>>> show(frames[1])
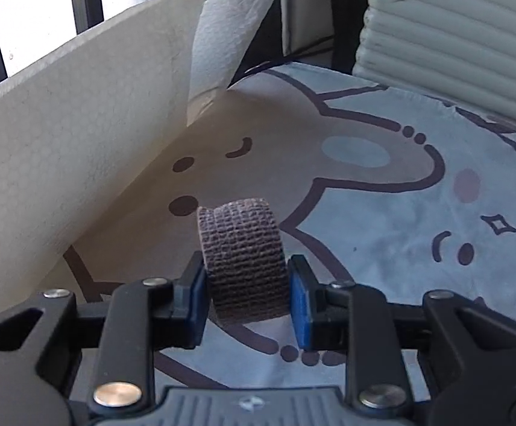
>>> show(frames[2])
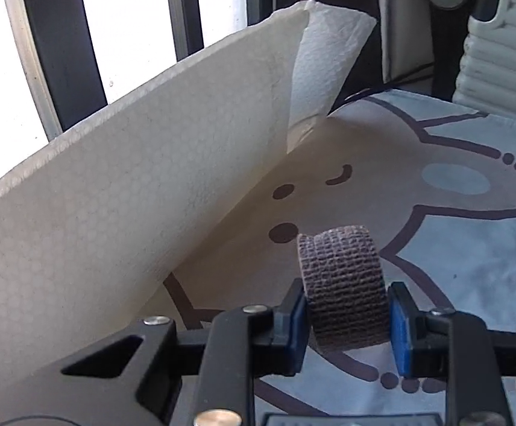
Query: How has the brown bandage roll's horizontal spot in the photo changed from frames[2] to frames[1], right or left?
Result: Left
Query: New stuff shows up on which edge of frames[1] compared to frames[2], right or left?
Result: Right
